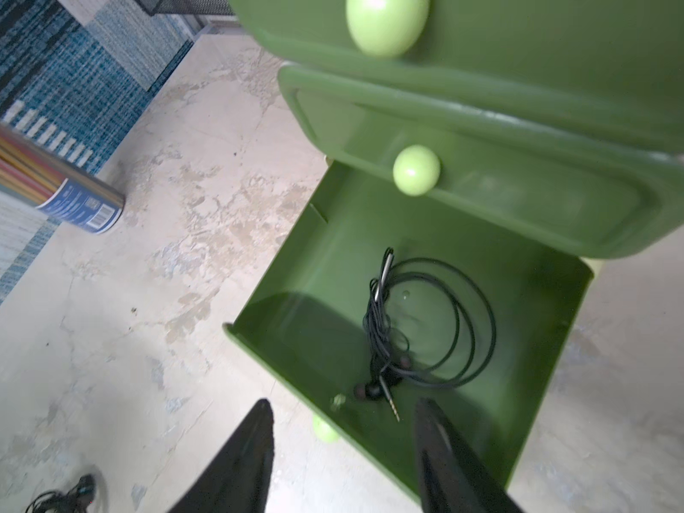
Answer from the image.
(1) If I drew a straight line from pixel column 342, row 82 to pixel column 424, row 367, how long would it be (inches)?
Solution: 7.3 inches
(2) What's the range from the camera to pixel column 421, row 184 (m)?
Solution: 0.150 metres
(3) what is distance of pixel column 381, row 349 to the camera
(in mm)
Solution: 219 millimetres
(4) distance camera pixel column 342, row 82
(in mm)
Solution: 144 millimetres
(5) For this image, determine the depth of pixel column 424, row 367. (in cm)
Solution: 21.8 centimetres
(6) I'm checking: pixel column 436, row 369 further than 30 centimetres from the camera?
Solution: no
